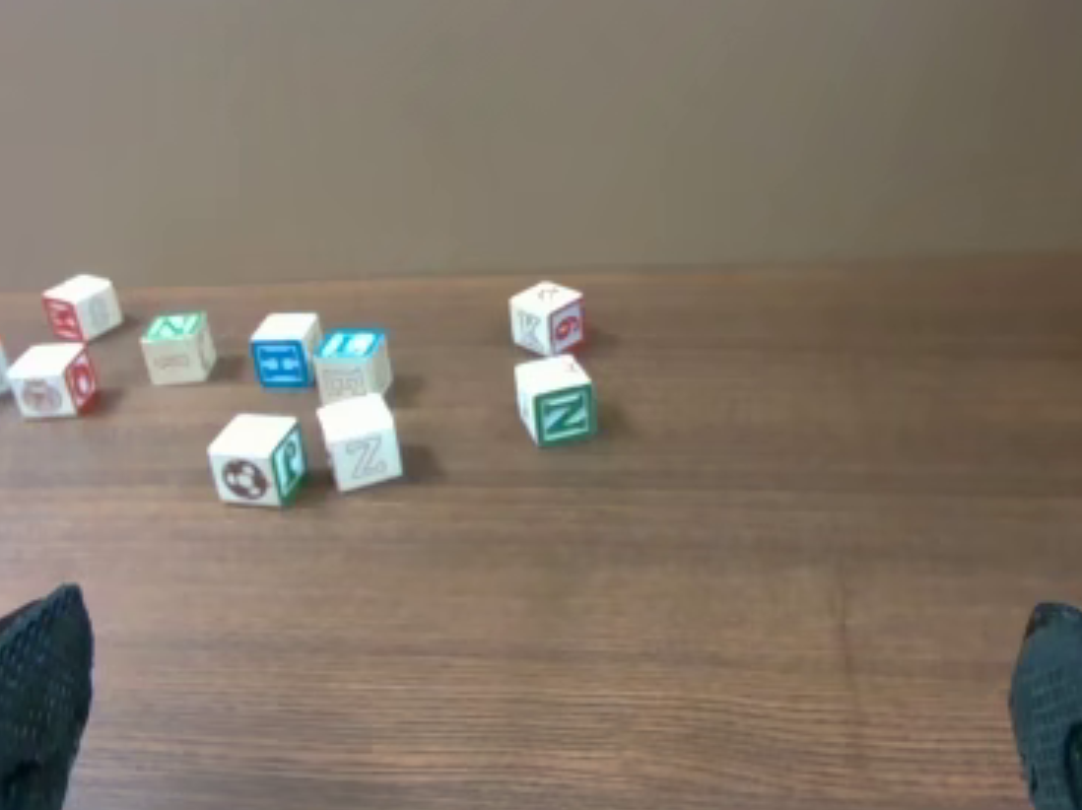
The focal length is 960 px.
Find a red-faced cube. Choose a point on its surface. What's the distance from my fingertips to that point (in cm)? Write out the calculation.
Where the fingertips would meet: at (550, 648), depth ≈ 9.5 cm
Red-faced cube: at (545, 311), depth ≈ 52.2 cm
Forward = object depth - fingertip depth = 52.2 - 9.5 = 42.7 cm
Right of the fingertips ≈ -0.4 cm
Down from the fingertips ≈ -2.6 cm
Straight-line distance = √(forward² + right² + down²) = √(42.7² + (-0.4)² + (-2.6)²) = 42.8 cm
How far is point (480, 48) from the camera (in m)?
0.584
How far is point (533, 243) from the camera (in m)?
0.639
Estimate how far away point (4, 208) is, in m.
0.660
